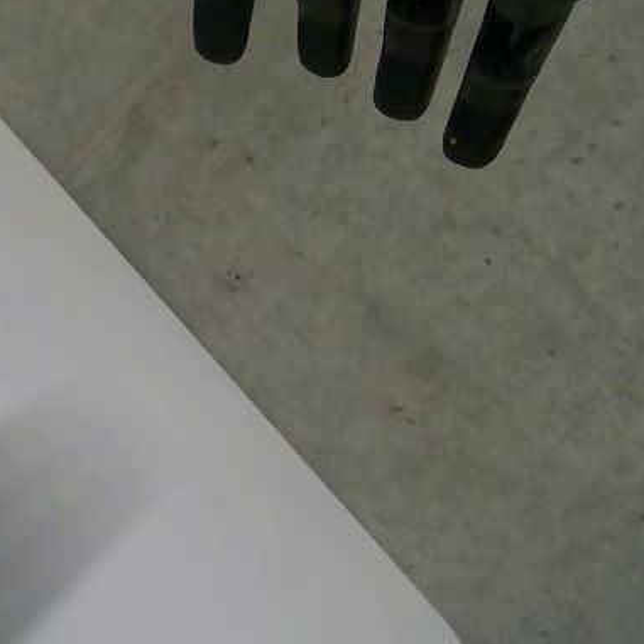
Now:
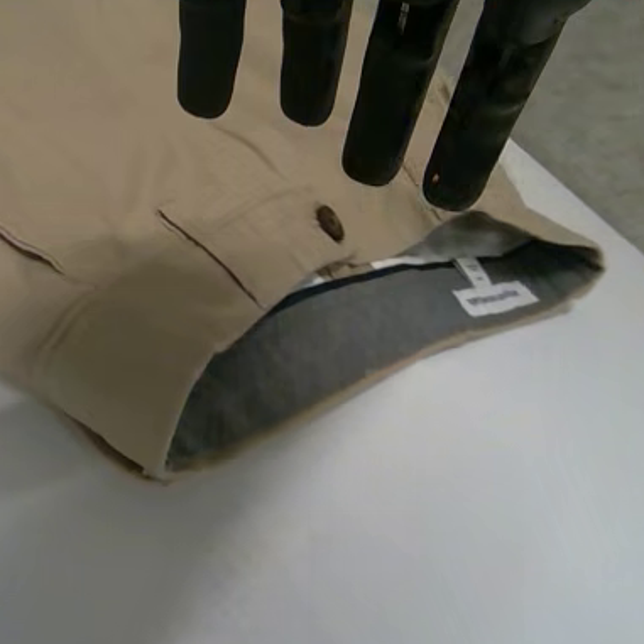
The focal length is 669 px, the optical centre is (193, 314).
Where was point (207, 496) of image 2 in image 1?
out of view
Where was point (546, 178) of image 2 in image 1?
[143, 290]
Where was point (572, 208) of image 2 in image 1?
[159, 320]
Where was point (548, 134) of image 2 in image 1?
[147, 251]
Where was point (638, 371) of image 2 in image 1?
[167, 481]
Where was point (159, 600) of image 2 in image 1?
out of view
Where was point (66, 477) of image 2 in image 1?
out of view
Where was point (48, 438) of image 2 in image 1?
out of view
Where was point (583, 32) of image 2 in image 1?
[172, 172]
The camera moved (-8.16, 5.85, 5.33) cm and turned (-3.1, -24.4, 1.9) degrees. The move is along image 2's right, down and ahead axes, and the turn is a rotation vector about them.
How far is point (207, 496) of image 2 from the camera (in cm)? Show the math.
In image 1: out of view, so can't triangulate
Depth by eye ≈ 19.4 cm
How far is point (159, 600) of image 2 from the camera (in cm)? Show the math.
In image 1: out of view, so can't triangulate
Depth by eye ≈ 16.7 cm
